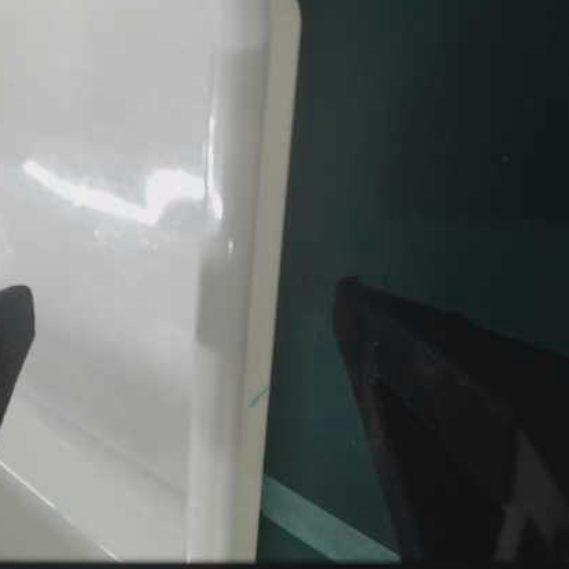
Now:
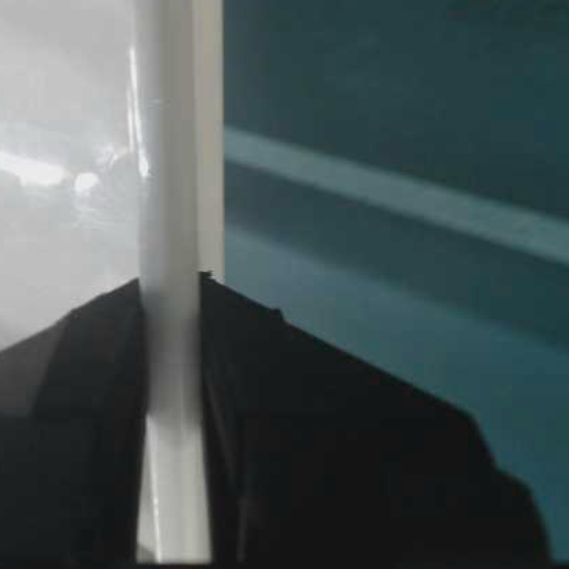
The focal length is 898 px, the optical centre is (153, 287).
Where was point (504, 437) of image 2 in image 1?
out of view
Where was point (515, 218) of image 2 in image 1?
[339, 531]
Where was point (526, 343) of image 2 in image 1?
out of view
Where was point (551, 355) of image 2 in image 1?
out of view
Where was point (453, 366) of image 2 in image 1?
out of view
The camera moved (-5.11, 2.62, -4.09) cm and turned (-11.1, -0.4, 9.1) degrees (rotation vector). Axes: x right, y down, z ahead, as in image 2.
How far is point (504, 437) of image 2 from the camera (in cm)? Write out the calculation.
In image 1: out of view, so can't triangulate
Depth ≈ 28.3 cm
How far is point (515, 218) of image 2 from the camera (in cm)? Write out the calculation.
In image 1: (339, 531)
Lens distortion: small
Corrected for the turn = (339, 531) rotated by (11.1, 0.4, -9.1) degrees = (362, 321)
Shift in x = 362 - 515 = -153 px
Pixels from centre = 362 - 153 = 209 px
Depth = (focal length × move right - pixels from centre × move ahead) / shift = (898 × (-5.11) - 209 × (-4.09)) / (-153) = (-4588.78 - (-854.81)) / (-153) = -3733.97 / (-153) = 24.4 cm
